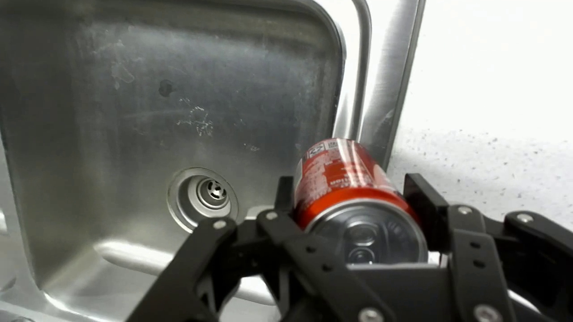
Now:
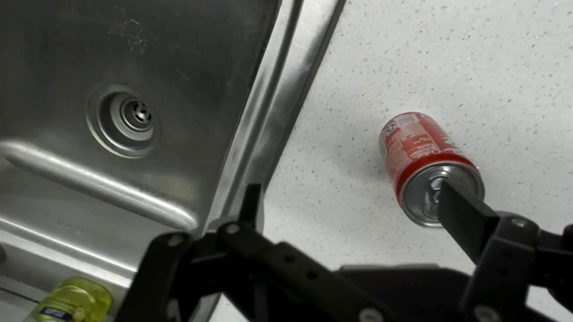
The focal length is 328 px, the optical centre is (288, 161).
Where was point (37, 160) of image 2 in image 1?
[130, 255]
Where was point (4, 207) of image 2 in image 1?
[107, 307]
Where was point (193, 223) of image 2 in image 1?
hidden
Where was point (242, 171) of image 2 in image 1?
hidden
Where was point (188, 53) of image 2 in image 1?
[252, 125]
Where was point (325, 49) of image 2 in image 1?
[405, 91]
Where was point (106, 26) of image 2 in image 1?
[175, 118]
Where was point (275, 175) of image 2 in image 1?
hidden
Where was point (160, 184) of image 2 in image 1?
hidden
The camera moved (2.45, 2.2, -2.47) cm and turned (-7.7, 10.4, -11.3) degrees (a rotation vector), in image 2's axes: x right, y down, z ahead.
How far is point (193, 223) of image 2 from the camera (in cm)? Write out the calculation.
In image 1: hidden, so can't triangulate
Depth by eye ~ 49.9 cm
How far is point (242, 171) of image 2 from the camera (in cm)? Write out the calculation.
In image 1: hidden, so can't triangulate
Depth by eye ~ 34.6 cm
